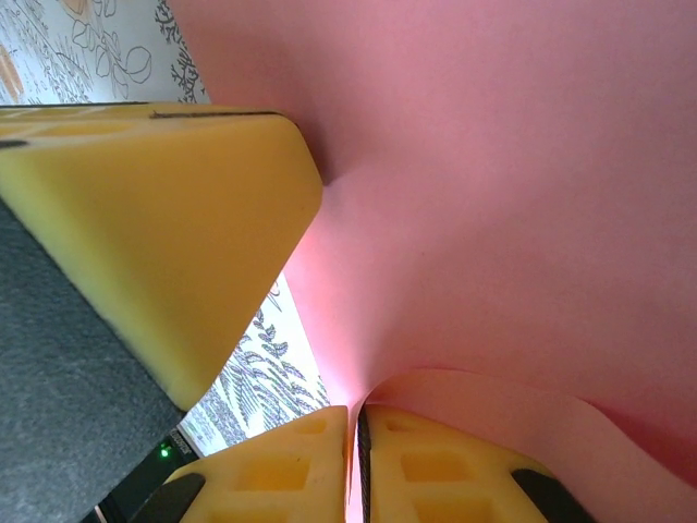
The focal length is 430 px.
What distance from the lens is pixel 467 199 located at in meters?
0.052

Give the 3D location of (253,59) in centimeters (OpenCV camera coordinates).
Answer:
(-1.7, -3.4, 7.1)

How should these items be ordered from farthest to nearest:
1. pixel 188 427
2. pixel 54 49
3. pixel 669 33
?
pixel 188 427, pixel 54 49, pixel 669 33

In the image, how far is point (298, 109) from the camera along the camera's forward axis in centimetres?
6.8

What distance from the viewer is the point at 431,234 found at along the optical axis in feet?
0.194

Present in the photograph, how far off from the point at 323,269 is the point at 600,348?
49 millimetres

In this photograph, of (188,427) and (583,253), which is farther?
(188,427)

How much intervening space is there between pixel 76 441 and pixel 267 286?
2.8cm

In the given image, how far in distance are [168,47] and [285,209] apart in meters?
0.062

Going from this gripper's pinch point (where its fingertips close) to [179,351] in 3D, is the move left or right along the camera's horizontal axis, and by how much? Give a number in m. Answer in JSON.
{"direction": "left", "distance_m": 0.020}

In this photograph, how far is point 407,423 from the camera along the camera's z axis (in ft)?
0.257

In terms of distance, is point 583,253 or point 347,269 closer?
point 583,253

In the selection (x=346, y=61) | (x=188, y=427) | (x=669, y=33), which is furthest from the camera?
(x=188, y=427)

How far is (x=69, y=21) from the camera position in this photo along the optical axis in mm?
139

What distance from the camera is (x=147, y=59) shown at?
10.7 centimetres

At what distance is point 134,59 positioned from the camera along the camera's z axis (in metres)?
0.112

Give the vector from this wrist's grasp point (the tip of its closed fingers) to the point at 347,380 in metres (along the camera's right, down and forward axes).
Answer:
(-0.002, -0.008, 0.003)

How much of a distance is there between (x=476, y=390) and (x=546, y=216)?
0.103ft

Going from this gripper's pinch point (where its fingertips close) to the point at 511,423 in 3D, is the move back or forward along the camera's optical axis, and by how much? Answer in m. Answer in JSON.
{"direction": "back", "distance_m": 0.030}

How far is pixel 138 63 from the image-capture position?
0.112 meters

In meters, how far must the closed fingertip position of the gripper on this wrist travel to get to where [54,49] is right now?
0.182

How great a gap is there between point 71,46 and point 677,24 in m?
0.178

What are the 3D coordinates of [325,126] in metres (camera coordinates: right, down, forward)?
(-0.004, -0.021, 0.065)

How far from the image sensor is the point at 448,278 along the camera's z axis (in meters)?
0.060

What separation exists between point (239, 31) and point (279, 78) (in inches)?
0.46

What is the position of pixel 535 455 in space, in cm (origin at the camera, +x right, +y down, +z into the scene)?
(2.7, 2.9, 6.2)
